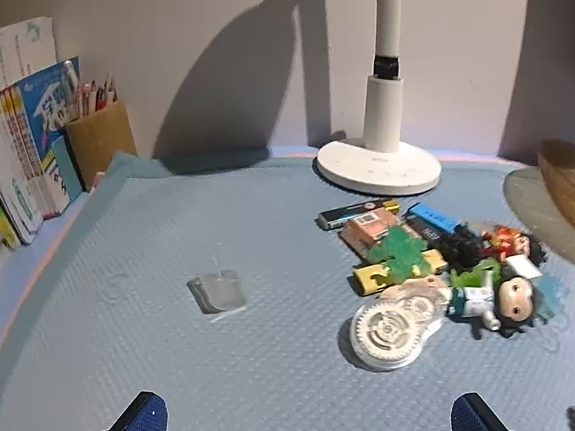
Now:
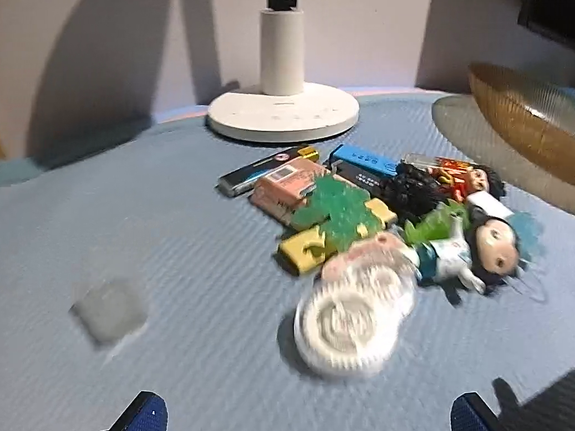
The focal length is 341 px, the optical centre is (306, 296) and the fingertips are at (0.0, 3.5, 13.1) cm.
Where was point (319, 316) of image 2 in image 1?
[369, 322]
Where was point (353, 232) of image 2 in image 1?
[408, 271]
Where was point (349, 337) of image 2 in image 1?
[387, 340]
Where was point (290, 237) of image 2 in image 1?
[363, 267]
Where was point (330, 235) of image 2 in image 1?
[391, 270]
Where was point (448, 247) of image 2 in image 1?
[477, 293]
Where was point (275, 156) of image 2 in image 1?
[365, 204]
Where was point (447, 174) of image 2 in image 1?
[496, 238]
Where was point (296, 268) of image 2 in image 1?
[363, 289]
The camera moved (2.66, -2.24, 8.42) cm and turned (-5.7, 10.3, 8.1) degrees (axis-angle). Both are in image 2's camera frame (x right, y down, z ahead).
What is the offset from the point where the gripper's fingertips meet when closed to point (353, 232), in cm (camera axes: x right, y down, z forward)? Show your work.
Match in image 1: (408, 271)
Lens distortion: too large to triangulate
Estimated depth ≈ 18.9 cm
Right of the camera = (x - centre x) × depth / focal length = (353 - 306) × 18.9 / 341 = 2.6 cm
Down from the camera = (y - centre y) × depth / focal length = (232 - 296) × 18.9 / 341 = -3.5 cm
From the fingertips = (right, down, depth) - fingertips = (2.6, -3.5, 18.9) - (0.0, 3.5, 13.1) = (2.6, -7.0, 5.8) cm
If I closed now, would that point be between the fingertips? no
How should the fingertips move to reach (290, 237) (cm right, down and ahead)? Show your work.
Match in image 1: (363, 267)
Lens distortion: too large to triangulate
Estimated depth ≈ 19.5 cm
Right of the camera = (x - centre x) × depth / focal length = (290 - 306) × 19.5 / 341 = -0.9 cm
Down from the camera = (y - centre y) × depth / focal length = (237 - 296) × 19.5 / 341 = -3.4 cm
From the fingertips = (right, down, depth) - fingertips = (-0.9, -3.4, 19.5) - (0.0, 3.5, 13.1) = (-0.9, -6.9, 6.4) cm
If I closed now, would that point be between the fingertips? no
